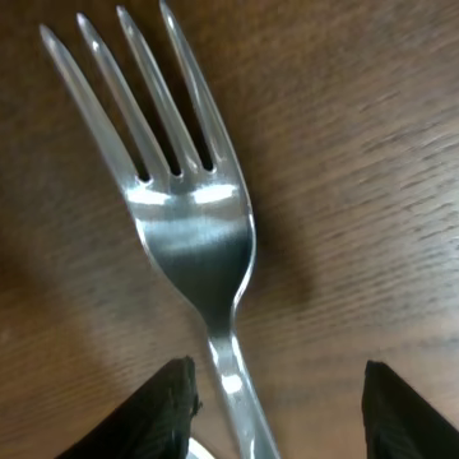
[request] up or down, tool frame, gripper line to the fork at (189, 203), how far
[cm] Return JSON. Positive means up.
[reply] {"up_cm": 3.8}
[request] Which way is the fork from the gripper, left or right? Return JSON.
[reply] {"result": "left"}
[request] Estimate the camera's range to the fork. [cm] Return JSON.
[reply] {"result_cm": 9.3}
